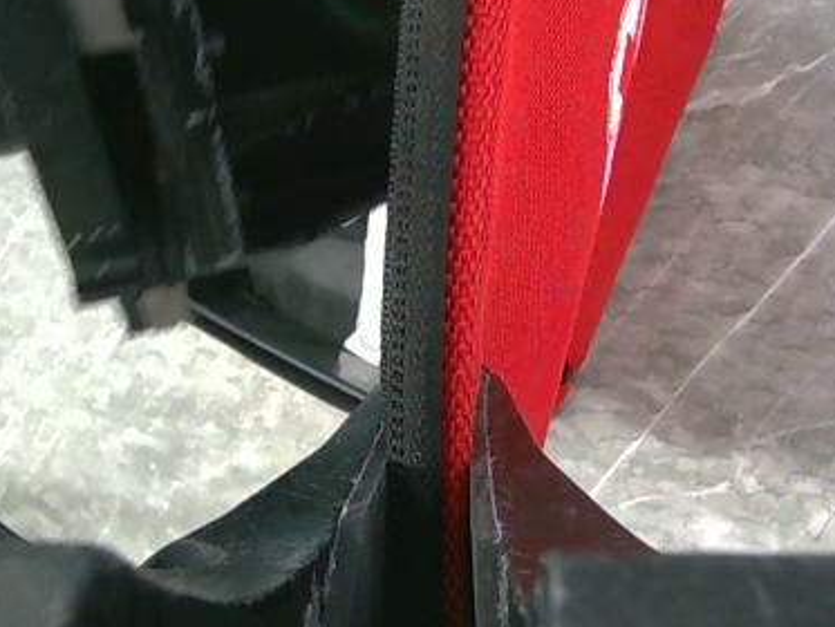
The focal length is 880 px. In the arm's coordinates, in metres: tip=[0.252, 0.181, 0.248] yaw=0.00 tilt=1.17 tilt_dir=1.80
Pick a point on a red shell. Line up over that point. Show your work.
Red shell: at (558, 19)
Going straight down, the gripper lands at: (754, 452)
Error right in the picture: about 0.030 m (measured in the arm's xy plane; from this camera angle, the point appears left of the landing spot)
Error up in the picture: about 0.054 m
Picture right, in the arm's axes = (cos(yaw), sin(yaw)) = (cos(0.00), sin(0.00)) = (1.000, 0.000)
Picture up, in the arm's axes = (-sin(yaw), cos(yaw)) = (0.000, 1.000)
Move = error right * picture right + error up * picture up = 0.030 * (1.000, 0.000) + 0.054 * (0.000, 1.000) = (0.030, 0.054) m
Target = tip + move = (0.252, 0.181) + (0.030, 0.054) = (0.282, 0.235) m
Length of the move = sqrt(0.030^2 + 0.054^2) = 0.062 m
Lined up already (within 0.02 m)? 0.062 >= 0.02, so no
